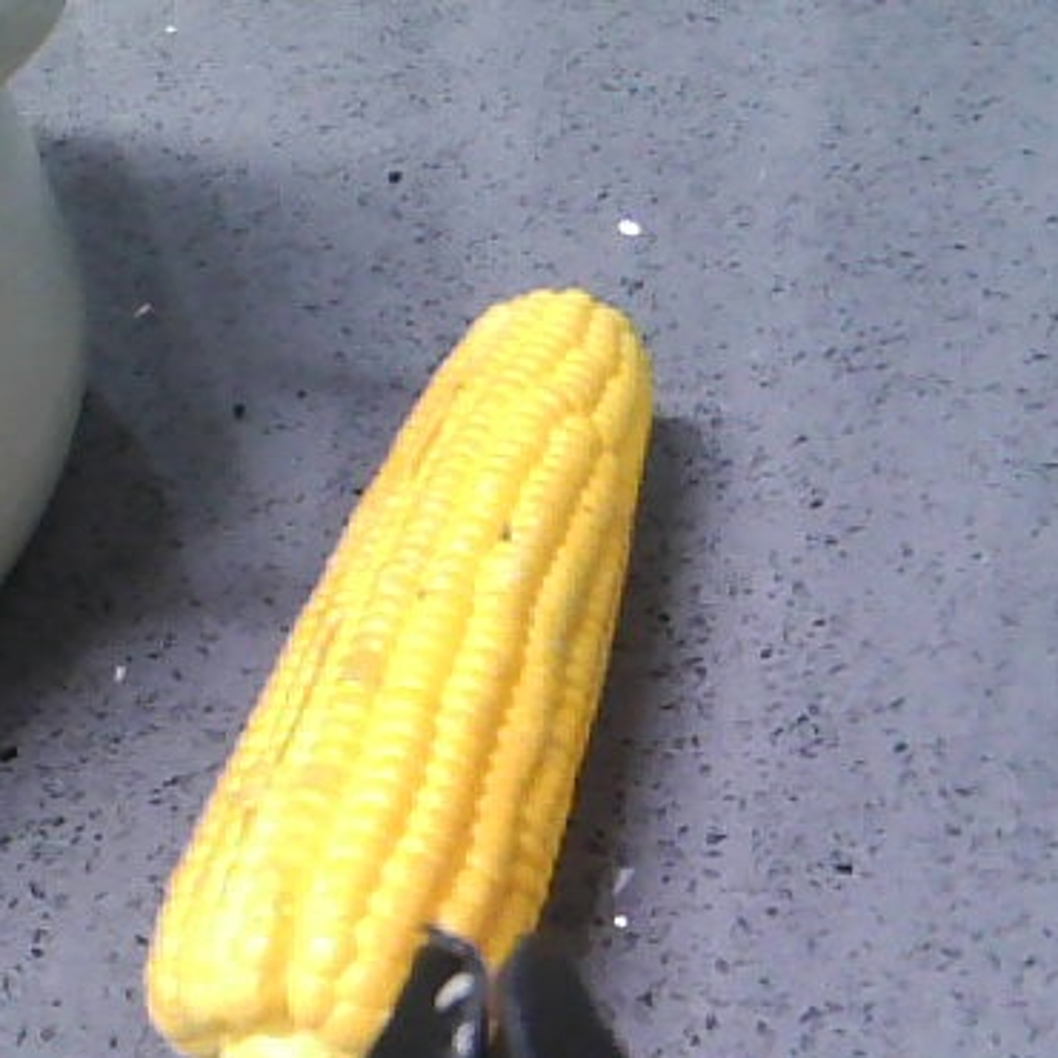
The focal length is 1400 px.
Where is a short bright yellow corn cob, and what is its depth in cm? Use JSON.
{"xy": [433, 690], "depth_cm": 19.7}
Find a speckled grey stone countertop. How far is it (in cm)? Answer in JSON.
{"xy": [1047, 573], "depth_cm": 26.2}
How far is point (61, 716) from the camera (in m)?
0.260
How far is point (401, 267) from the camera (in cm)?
34.3
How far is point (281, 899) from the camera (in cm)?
17.9
